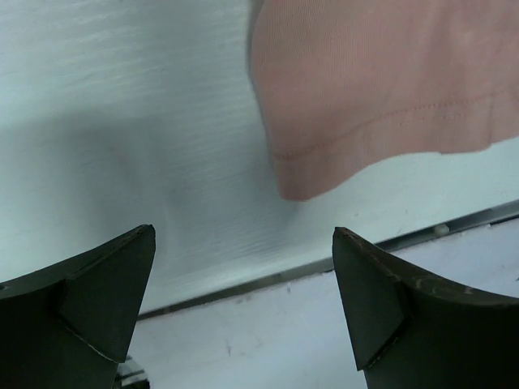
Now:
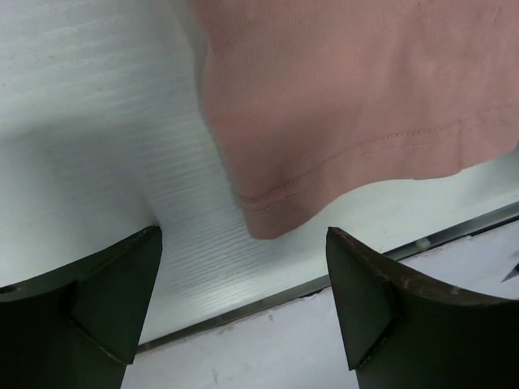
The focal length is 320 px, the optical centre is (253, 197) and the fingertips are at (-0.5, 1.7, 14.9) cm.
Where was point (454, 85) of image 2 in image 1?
[490, 57]
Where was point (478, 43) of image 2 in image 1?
[518, 14]
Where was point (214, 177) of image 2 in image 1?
[251, 142]
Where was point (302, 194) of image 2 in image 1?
[333, 158]
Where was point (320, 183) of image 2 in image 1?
[352, 149]
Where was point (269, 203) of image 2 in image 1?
[302, 162]
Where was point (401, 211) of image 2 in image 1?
[425, 190]
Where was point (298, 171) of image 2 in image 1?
[332, 134]
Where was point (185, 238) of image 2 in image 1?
[215, 200]
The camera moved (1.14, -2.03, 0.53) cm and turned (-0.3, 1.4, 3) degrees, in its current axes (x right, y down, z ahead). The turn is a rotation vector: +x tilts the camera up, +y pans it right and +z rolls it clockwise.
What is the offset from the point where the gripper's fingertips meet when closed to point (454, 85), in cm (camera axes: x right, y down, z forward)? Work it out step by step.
In image 1: (490, 57)
Lens distortion: small
Corrected for the turn = (490, 57) rotated by (0.3, -1.4, -3) degrees = (471, 46)
Shift in y = 46 − 85 = -39 px
Pixels from centre = 46 − 197 = -151 px
Depth = (focal length × move down − pixels from centre × move ahead) ÷ shift = (320 × (-2.03) − (-151) × 0.53) ÷ (-39) = (-649.6 − (-80.03)) ÷ (-39) = -569.57 ÷ (-39) = 14.6 cm
Right of the camera ≈ 9.3 cm
Down from the camera ≈ -5.2 cm
Offset = (right, down, depth) − fingertips = (9.3, -5.2, 14.6) − (-0.5, 1.7, 14.9) = (9.8, -6.9, -0.3) cm
Between the fingers? no
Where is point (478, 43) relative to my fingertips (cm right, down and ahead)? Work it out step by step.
In image 1: (518, 14)
Lens distortion: small
Corrected for the turn = (518, 14) rotated by (0.3, -1.4, -3) degrees = (496, 2)
Shift in y = 2 − 43 = -41 px
Pixels from centre = 2 − 197 = -195 px
Depth = (focal length × move down − pixels from centre × move ahead) ÷ shift = (320 × (-2.03) − (-195) × 0.53) ÷ (-41) = (-649.6 − (-103.35)) ÷ (-41) = -546.25 ÷ (-41) = 13.3 cm
Right of the camera ≈ 9.5 cm
Down from the camera ≈ -6.5 cm
Offset = (right, down, depth) − fingertips = (9.5, -6.5, 13.3) − (-0.5, 1.7, 14.9) = (10.0, -8.2, -1.6) cm
Between the fingers? no
